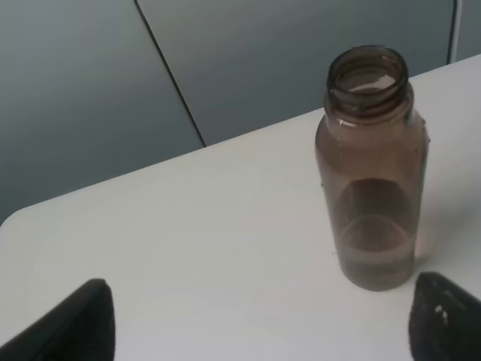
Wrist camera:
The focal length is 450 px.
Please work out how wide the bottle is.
About 0.066m
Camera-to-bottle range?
About 0.271m
